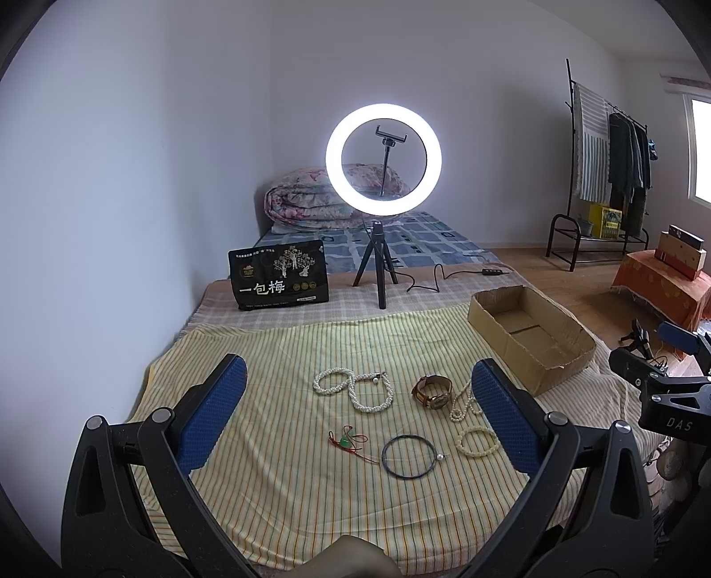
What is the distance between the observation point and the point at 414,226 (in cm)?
142.0

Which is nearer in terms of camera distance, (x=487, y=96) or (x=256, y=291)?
(x=256, y=291)

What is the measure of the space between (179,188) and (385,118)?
51.6cm

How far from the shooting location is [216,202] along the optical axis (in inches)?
31.19

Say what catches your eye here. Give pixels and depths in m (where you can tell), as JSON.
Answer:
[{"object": "long pearl necklace", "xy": [355, 391]}, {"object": "black printed bag", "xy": [279, 276], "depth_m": 0.631}, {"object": "tripod", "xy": [379, 244], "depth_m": 0.649}, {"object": "brown-strap watch", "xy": [433, 391], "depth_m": 0.391}, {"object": "yellow striped cloth", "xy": [289, 355], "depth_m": 0.478}, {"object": "green charm", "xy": [345, 440], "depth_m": 0.319}]

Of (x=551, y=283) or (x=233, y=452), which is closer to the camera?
(x=233, y=452)

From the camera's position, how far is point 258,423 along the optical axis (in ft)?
1.097

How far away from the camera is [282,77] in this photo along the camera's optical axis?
54.85 inches

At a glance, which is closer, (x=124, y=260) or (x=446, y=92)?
(x=124, y=260)

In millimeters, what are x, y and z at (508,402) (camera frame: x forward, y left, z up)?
(75, -51, -41)

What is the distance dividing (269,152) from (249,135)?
1.579 ft

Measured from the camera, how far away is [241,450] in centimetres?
29.1

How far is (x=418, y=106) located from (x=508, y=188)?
93.1 centimetres

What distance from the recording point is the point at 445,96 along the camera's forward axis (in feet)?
4.983

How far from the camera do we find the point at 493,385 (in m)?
0.087

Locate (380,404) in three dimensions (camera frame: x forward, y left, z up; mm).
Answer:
(374, -35, -183)

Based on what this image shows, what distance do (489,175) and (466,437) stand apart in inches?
77.94

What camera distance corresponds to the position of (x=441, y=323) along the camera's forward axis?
1.836 ft
